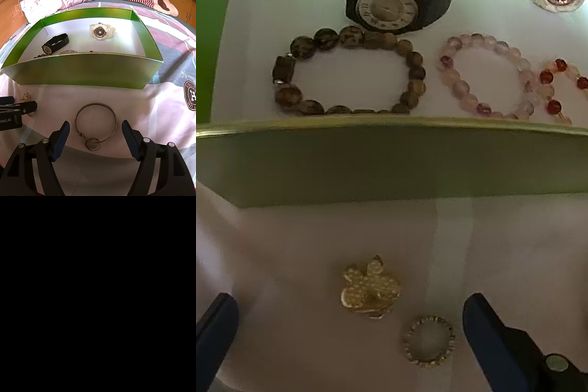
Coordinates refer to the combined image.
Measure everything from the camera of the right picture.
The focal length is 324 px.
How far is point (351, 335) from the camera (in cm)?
12.0
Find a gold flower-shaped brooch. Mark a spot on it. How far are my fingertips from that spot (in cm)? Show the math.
Where the fingertips would meet: pixel (348, 294), depth ≈ 13.1 cm
Gold flower-shaped brooch: pixel (368, 288), depth ≈ 11.5 cm
Ahead = object depth - fingertip depth = 11.5 - 13.1 = -1.6 cm
Right of the fingertips ≈ 0.7 cm
Down from the fingertips ≈ -0.6 cm
Distance = √(ahead² + right² + down²) = √((-1.6)² + 0.7² + (-0.6)²) = 1.8 cm
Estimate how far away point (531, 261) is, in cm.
13.0
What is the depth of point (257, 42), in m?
0.139
